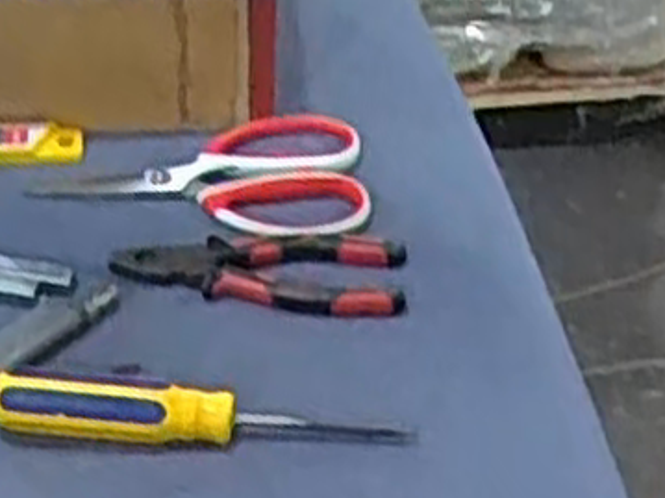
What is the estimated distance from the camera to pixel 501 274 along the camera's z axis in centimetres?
75.5

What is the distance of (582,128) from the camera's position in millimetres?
1966

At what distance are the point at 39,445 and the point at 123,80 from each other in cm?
23.2

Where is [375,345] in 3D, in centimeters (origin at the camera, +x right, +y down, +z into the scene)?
(2.2, 5.0, 71.5)

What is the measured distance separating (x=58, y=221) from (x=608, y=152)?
4.369 feet

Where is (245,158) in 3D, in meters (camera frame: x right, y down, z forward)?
(-0.050, -0.052, 0.803)

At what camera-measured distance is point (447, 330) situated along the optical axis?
71.7 cm

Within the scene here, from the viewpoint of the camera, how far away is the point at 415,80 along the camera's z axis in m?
0.877

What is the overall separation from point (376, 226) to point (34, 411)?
0.219 meters

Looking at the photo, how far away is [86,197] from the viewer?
0.790 m

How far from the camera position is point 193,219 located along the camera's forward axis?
2.550 feet

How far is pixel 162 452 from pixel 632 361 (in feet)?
3.732

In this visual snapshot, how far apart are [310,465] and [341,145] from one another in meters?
0.230

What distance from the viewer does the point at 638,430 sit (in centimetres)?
160.7

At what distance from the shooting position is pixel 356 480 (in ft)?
2.128

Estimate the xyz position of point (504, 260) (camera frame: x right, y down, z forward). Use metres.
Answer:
(0.096, 0.006, 0.771)

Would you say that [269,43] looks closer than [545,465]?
No

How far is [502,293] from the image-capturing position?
2.451 feet

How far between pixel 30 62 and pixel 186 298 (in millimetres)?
179

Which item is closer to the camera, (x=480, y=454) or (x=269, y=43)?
(x=480, y=454)
